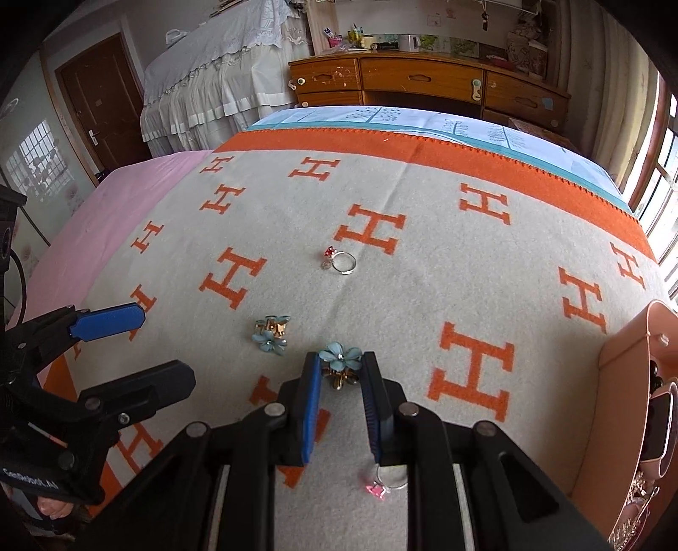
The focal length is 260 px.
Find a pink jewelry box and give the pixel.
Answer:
[626, 381]

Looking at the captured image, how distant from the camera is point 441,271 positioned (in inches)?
6.14

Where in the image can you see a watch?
(656, 424)

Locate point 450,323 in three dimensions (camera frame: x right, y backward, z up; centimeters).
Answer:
(6.2, -13.6, -1.8)

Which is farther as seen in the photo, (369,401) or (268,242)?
(268,242)

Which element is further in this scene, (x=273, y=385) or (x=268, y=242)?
(x=268, y=242)

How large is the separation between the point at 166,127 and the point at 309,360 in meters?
2.06

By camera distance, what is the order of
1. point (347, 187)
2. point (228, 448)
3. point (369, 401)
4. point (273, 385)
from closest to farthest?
point (228, 448) < point (369, 401) < point (273, 385) < point (347, 187)

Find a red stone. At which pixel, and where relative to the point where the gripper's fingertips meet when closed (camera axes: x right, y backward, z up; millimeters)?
[341, 261], offset (0, -42, 57)

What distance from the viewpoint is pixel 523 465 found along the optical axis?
4.5 centimetres

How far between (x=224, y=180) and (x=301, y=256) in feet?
0.62

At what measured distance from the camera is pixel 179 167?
2.234ft

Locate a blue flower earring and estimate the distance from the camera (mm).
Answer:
(340, 355), 127 mm

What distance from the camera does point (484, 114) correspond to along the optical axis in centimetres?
69.3

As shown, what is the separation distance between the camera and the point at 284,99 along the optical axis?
1007 mm

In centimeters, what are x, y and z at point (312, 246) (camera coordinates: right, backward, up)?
(-2.0, -18.5, 3.3)

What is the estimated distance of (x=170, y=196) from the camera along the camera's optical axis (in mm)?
292

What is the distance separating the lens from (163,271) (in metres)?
0.20

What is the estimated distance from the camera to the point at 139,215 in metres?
0.55

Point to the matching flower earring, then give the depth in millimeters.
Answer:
(271,334), 141 millimeters

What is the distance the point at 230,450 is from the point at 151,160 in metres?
1.36

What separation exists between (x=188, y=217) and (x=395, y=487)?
0.986 ft

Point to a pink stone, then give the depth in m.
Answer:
(383, 483), 0.094 m
